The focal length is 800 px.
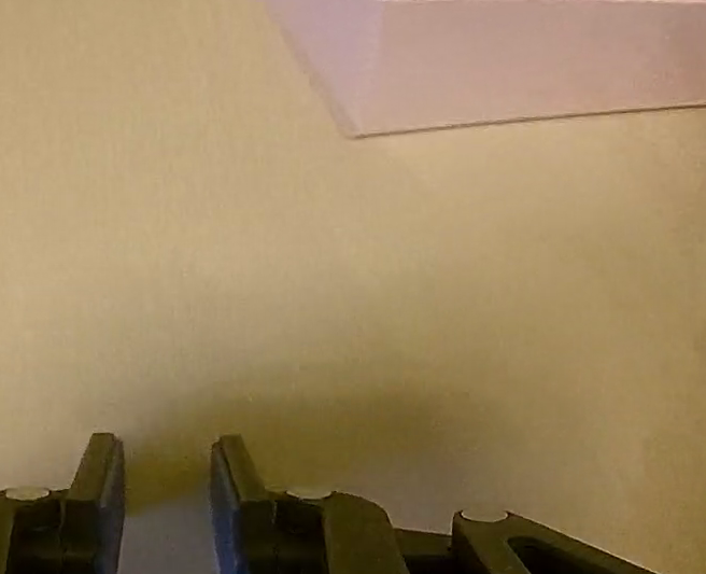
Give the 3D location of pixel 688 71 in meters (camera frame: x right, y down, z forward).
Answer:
(0.141, -0.084, 0.302)

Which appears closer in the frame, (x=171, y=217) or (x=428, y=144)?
(x=171, y=217)

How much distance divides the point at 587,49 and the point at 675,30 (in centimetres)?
4.4

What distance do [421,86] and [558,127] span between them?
0.065 meters

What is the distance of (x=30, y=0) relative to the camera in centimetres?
29.4

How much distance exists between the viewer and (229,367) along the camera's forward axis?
0.193 m

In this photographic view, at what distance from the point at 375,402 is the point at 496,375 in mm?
35

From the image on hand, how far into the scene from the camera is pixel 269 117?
263 millimetres

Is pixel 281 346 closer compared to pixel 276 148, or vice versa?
pixel 281 346

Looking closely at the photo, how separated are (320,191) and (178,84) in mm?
70

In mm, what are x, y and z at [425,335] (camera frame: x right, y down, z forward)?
(19, 13, 211)

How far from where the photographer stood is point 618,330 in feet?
0.741

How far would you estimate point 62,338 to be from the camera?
189mm

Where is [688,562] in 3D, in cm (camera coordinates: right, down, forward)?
(8.6, 6.6, 17.9)

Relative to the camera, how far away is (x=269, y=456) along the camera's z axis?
0.586 feet

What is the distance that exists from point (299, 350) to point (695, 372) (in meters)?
0.117

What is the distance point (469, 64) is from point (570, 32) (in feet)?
0.134

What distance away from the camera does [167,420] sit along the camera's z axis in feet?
0.589

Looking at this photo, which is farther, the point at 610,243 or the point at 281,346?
the point at 610,243

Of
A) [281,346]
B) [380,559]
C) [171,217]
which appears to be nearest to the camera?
[380,559]

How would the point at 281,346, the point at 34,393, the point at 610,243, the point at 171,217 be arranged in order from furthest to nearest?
the point at 610,243 → the point at 171,217 → the point at 281,346 → the point at 34,393

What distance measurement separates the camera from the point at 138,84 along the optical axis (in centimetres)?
26.5

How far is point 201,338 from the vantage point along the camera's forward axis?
0.197 metres
